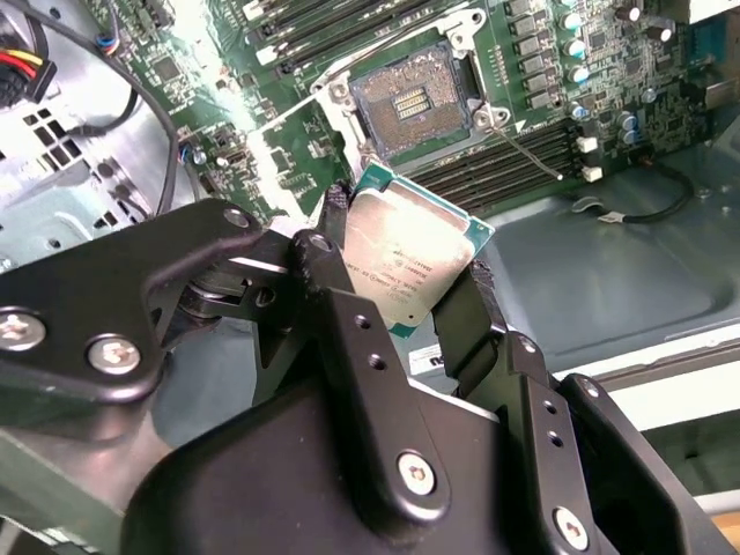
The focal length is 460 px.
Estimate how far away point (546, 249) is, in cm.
27.0
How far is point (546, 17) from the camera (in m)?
0.24
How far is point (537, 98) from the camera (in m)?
0.26
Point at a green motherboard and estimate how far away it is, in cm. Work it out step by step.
Pixel: (414, 86)
Opposite edges: (168, 110), (707, 110)
Size in the image = 707 − 168 = 539 px
Physical size ≈ 31.5 cm
Depth = focal length × physical size / size in the image = 460 × 31.5 / 539 = 26.9 cm
